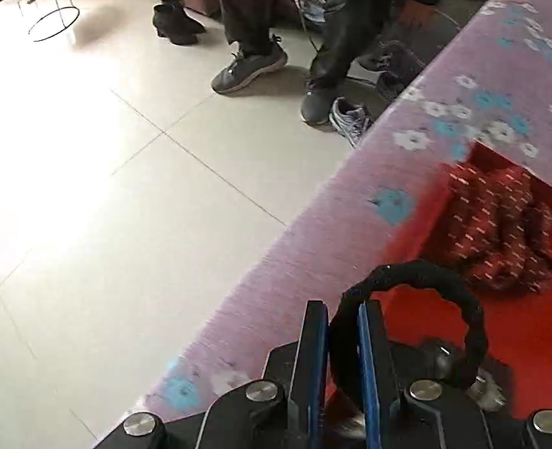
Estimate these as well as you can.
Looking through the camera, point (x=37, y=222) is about 120.1cm away.
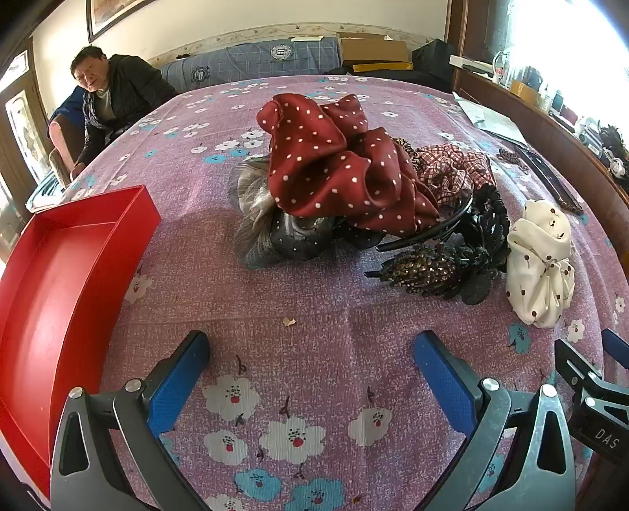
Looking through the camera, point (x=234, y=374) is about 10.3cm away.
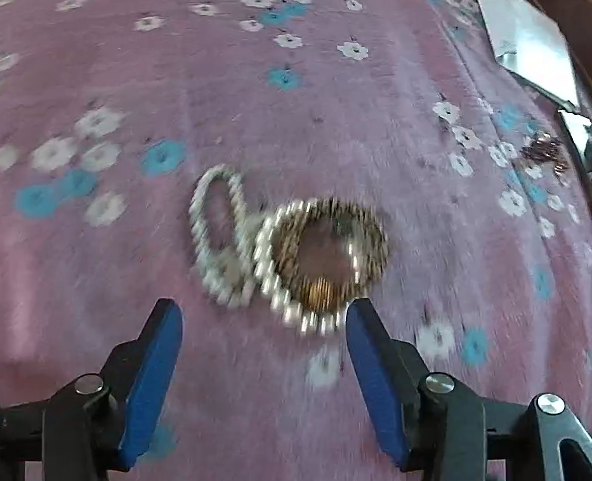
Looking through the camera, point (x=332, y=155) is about 24.5cm away.
